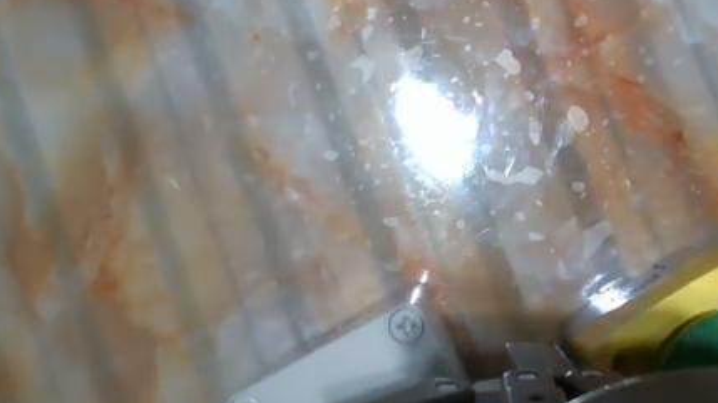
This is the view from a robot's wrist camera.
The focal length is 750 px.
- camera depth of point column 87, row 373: 34.8cm
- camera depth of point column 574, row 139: 32.5cm
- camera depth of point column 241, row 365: 34.0cm
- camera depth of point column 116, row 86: 35.0cm
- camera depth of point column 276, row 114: 34.1cm
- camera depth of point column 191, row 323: 34.3cm
